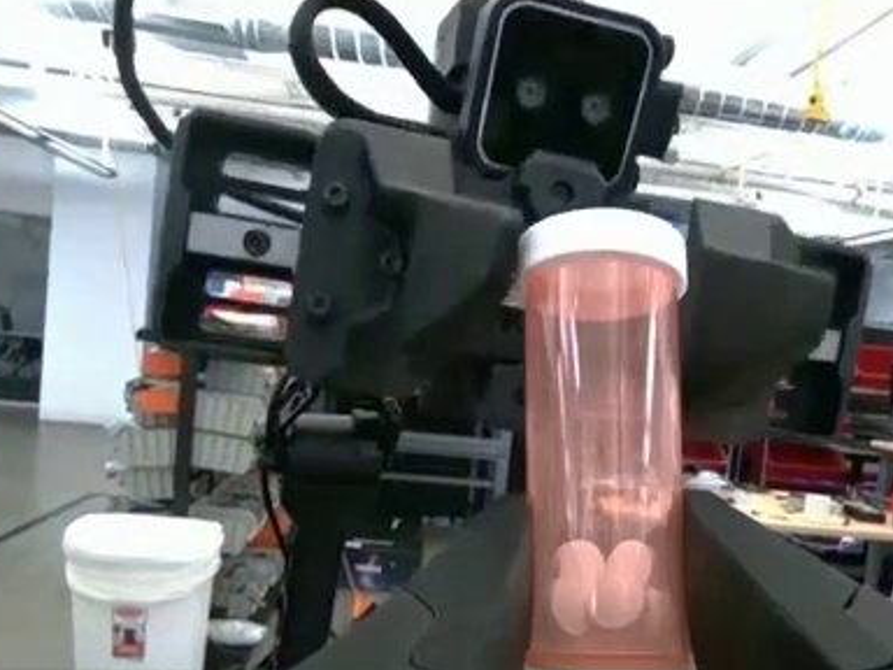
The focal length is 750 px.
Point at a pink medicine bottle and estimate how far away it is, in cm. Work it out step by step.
Location: (603, 412)
Opposite edges: (527, 441), (681, 440)
Size in pixels = sqrt((681 - 527)^2 + (441 - 440)^2) = 154 px
Real size: about 2.1 cm
Depth = focal length * real size / size in pixels = 750 * 2.1 / 154 = 10.2 cm
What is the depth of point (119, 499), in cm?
258.4
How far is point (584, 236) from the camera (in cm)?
10.3
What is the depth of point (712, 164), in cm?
493.1
